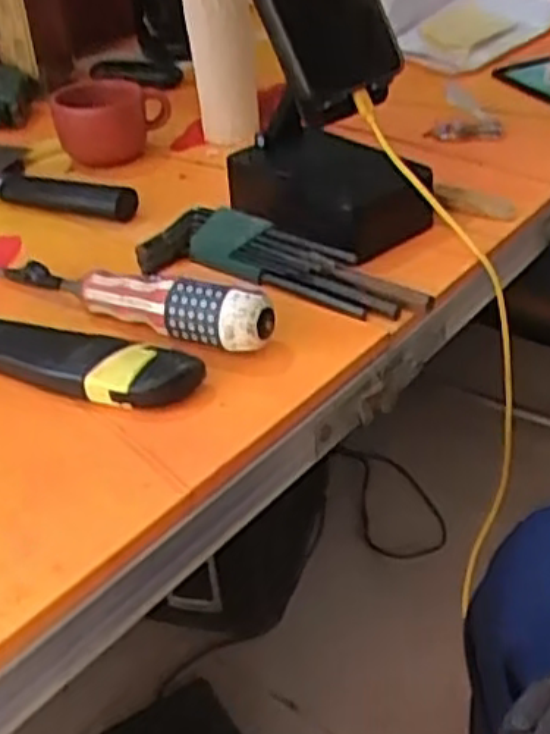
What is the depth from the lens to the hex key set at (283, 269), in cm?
52.9
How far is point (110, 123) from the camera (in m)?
0.656
